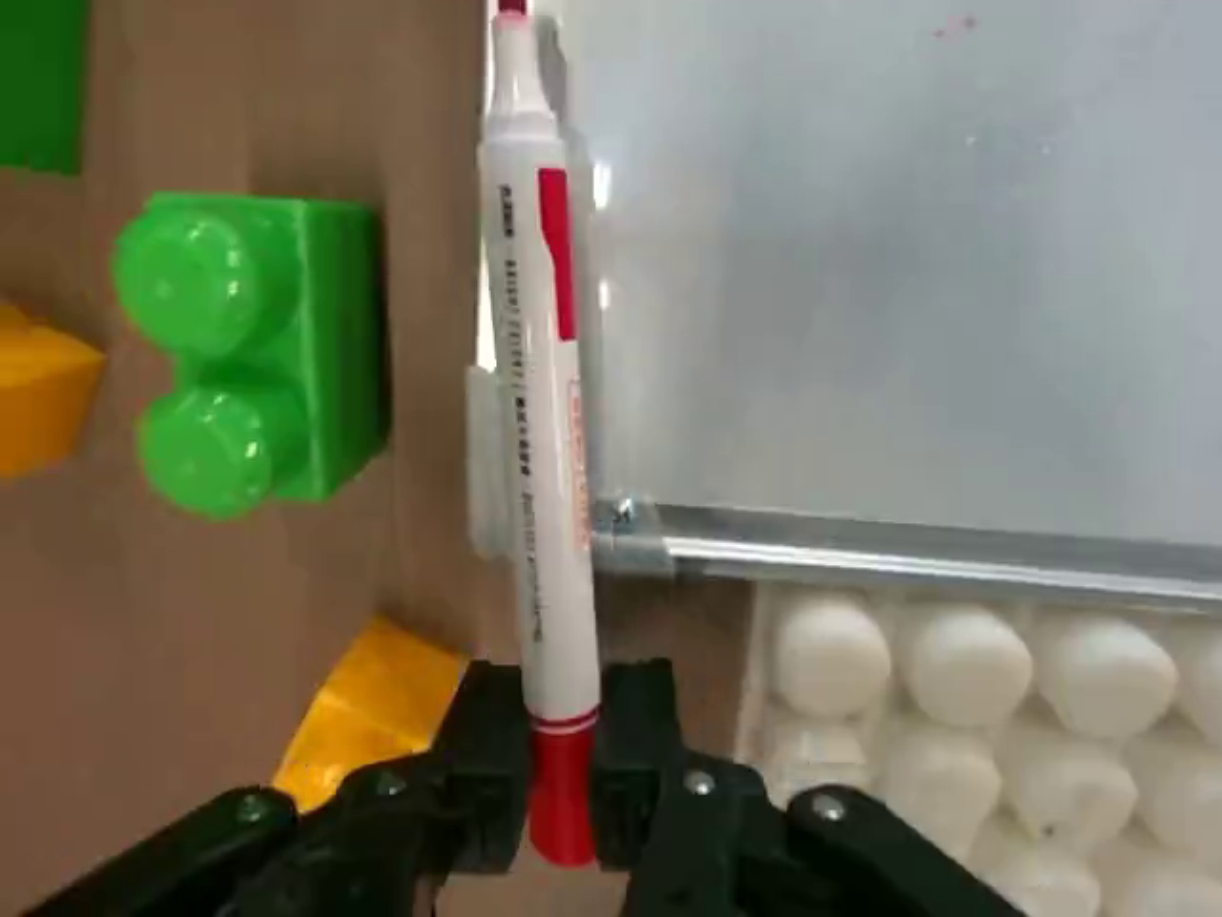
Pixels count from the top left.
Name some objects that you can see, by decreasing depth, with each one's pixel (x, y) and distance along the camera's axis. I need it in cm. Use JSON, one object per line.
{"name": "orange toy block", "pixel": [390, 694], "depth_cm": 18.7}
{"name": "orange toy block", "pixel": [48, 377], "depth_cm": 17.3}
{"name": "white egg tray", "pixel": [1070, 759], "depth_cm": 17.0}
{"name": "green toy block", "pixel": [266, 312], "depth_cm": 13.7}

